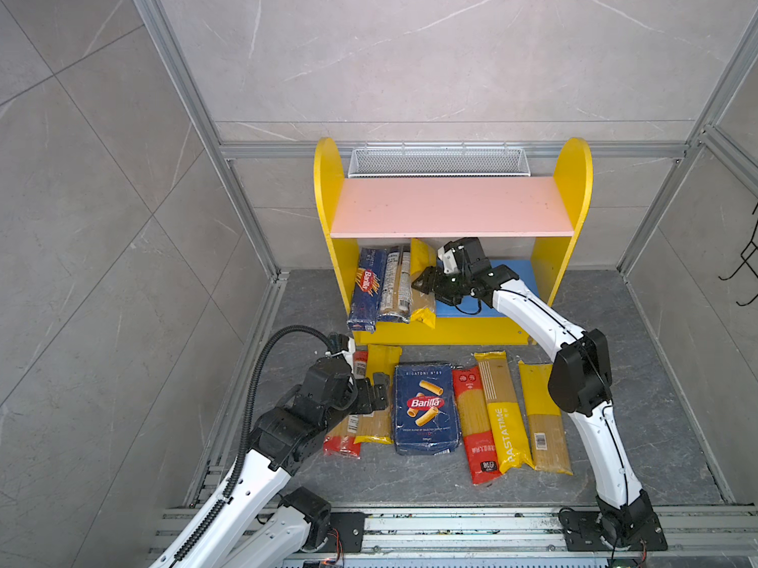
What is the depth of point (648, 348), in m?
1.044
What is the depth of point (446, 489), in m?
0.807
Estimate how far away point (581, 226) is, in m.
0.721
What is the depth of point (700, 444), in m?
0.918
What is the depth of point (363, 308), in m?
0.895
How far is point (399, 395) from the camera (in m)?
0.884
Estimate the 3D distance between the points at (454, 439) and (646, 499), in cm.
37.1
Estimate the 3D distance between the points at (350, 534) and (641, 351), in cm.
87.3
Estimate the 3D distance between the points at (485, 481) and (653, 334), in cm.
70.9
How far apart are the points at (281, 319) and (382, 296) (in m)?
0.372
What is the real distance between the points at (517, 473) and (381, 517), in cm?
30.9
